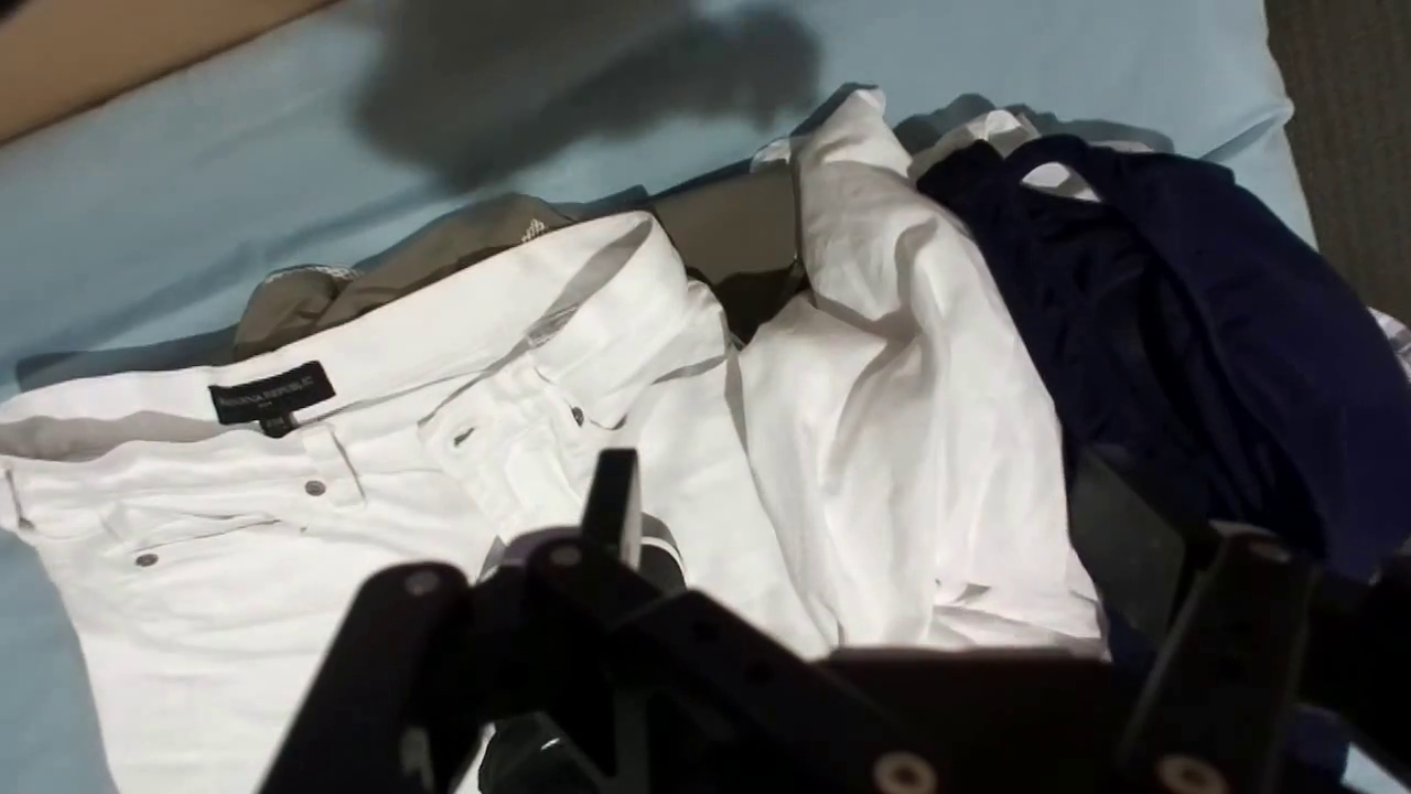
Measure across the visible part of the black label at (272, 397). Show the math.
True size: about 5.4 cm
Opposite edges: (216, 411), (331, 383)
Apparent size = sqrt((331 - 216)^2 + (411 - 383)^2) = 118 px
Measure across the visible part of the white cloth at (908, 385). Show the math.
True size: about 12.6 cm
Opposite edges: (747, 421), (1030, 359)
Apparent size = sqrt((1030 - 747)^2 + (421 - 359)^2) = 290 px
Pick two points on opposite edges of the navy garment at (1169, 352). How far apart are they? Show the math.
True size: about 14.6 cm
Opposite edges: (1081, 447), (1285, 227)
Apparent size = sqrt((1285 - 1081)^2 + (447 - 227)^2) = 300 px
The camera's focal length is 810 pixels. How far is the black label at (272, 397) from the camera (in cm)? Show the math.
Depth = focal length * true size / apparent size = 810 * 5.4 / 118 = 37.1 cm
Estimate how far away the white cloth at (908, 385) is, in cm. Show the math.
Depth = focal length * true size / apparent size = 810 * 12.6 / 290 = 35.2 cm
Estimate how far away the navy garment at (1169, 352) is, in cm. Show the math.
Depth = focal length * true size / apparent size = 810 * 14.6 / 300 = 39.4 cm
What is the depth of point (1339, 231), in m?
1.387
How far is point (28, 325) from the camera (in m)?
0.404
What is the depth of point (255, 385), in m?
0.383
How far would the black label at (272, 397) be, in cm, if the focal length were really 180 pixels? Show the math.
Depth = focal length * true size / apparent size = 180 * 5.4 / 118 = 8.2 cm
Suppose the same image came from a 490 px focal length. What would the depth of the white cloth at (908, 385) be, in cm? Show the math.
Depth = focal length * true size / apparent size = 490 * 12.6 / 290 = 21.3 cm
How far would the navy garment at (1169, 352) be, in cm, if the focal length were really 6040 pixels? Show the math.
Depth = focal length * true size / apparent size = 6040 * 14.6 / 300 = 293.9 cm
